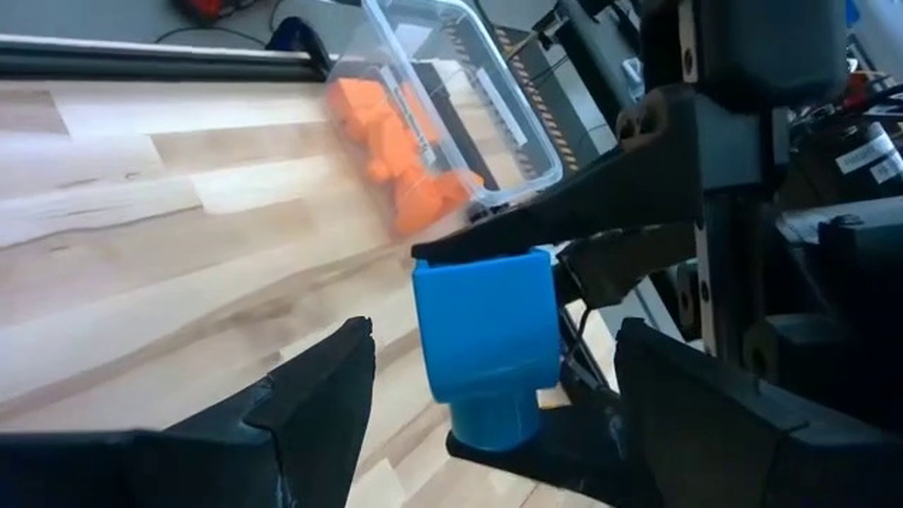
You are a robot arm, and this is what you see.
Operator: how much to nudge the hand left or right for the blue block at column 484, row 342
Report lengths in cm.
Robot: 0.4 centimetres to the left.
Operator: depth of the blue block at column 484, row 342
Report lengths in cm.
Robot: 10.2 centimetres.
